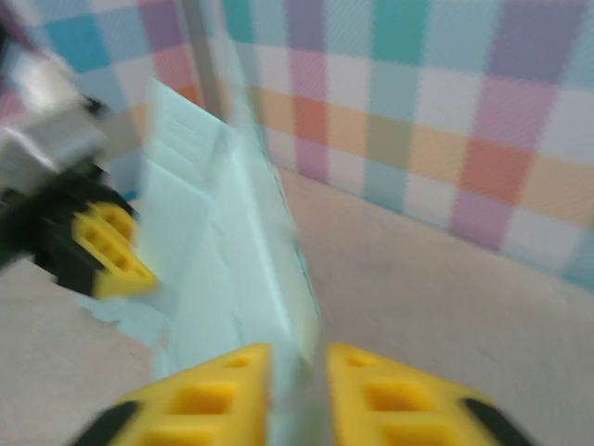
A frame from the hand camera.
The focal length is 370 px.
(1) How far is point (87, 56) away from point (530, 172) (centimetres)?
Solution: 75.8 cm
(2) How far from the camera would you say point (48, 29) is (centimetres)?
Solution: 60.3 cm
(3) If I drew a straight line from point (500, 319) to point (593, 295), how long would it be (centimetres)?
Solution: 14.1 cm
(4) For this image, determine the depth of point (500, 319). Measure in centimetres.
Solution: 47.7 cm
